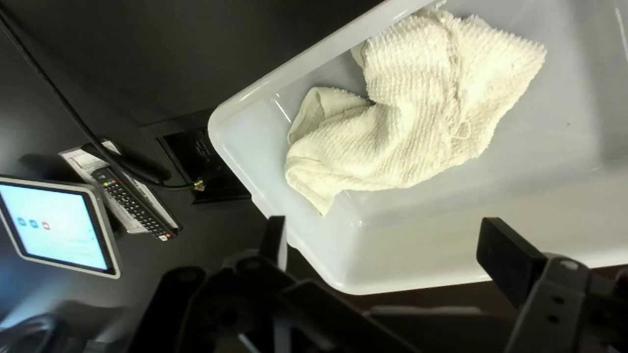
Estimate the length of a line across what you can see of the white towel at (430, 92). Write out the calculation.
Physical size ≈ 23.6 cm
Endpoints: (285, 178), (524, 38)
Apparent size = sqrt((524 - 285)^2 + (178 - 38)^2) = 277 px
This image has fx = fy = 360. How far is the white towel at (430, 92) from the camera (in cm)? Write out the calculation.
Depth = focal length * physical size / apparent size = 360 * 23.6 / 277 = 30.7 cm
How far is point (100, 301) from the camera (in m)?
0.96
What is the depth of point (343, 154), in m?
0.34
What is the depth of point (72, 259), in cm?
67.5
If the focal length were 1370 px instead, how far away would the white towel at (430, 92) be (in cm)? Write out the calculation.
Depth = focal length * physical size / apparent size = 1370 * 23.6 / 277 = 116.7 cm
